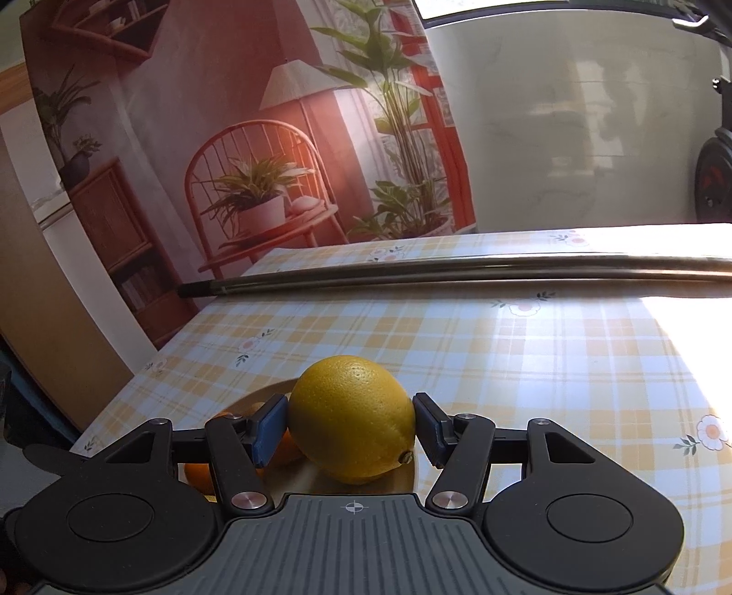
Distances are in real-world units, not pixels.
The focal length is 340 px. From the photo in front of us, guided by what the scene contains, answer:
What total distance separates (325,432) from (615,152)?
1473mm

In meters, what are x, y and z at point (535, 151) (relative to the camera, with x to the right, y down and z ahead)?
(0.720, -0.655, 1.070)

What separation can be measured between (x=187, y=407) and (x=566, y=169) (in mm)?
1432

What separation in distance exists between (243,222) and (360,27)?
2.391ft

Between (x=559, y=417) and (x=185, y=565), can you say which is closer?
(x=185, y=565)

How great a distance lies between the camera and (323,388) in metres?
0.124

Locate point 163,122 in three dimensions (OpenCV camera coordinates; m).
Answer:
(-0.523, -0.554, 0.734)

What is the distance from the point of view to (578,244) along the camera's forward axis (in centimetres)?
35.9

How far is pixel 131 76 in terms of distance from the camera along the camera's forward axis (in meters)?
0.629

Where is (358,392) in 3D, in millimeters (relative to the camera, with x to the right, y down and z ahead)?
(3, 26, 121)

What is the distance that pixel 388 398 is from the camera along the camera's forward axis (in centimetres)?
12.3

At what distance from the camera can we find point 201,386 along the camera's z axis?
0.375 metres

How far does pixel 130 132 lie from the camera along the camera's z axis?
27.88 inches

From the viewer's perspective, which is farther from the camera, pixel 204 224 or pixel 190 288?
pixel 204 224

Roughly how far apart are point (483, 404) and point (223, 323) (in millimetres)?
391

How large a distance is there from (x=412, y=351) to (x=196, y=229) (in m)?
0.842

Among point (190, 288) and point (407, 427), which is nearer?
point (407, 427)

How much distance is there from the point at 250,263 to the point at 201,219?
0.670 ft

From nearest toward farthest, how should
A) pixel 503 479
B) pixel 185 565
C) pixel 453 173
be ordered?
pixel 185 565
pixel 503 479
pixel 453 173

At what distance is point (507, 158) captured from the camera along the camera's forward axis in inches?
44.65

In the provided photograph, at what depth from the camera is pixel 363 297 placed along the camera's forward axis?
42.0 centimetres

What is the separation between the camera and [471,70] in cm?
97.5

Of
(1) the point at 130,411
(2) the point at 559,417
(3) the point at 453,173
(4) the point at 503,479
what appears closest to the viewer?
(4) the point at 503,479
